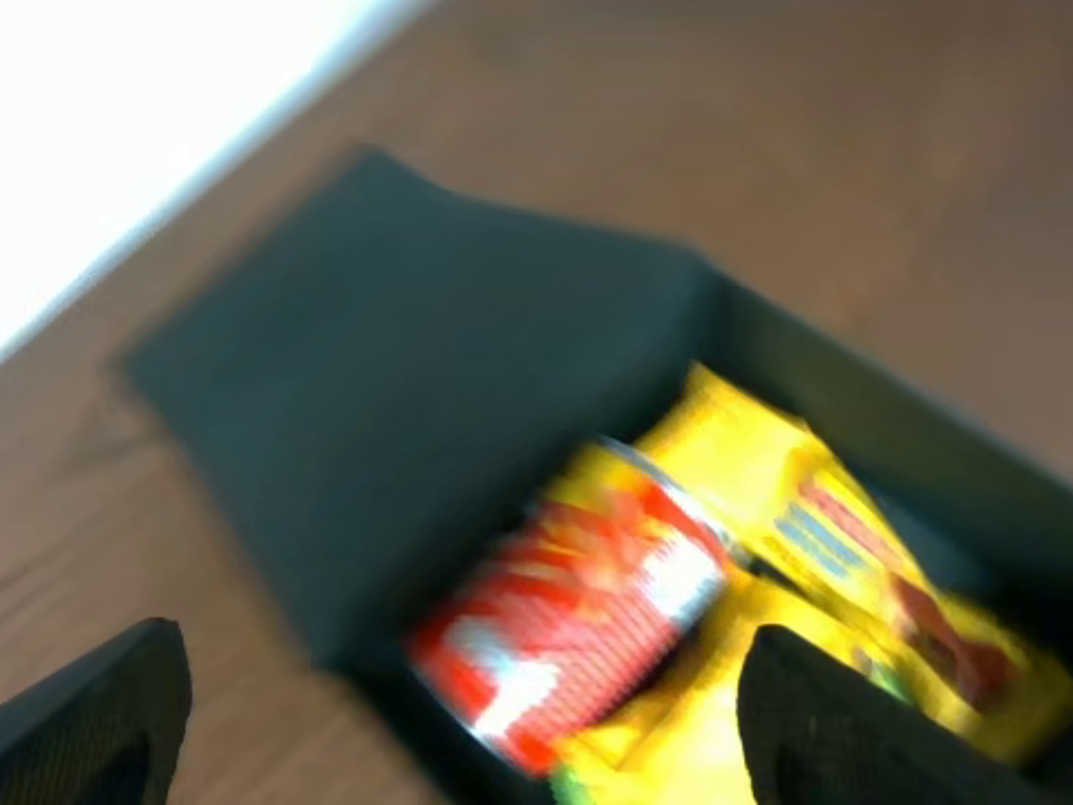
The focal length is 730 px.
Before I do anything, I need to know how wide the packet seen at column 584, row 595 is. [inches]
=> 2.4 in
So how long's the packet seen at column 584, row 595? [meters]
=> 0.100 m
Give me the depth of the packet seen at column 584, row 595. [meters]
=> 0.231 m
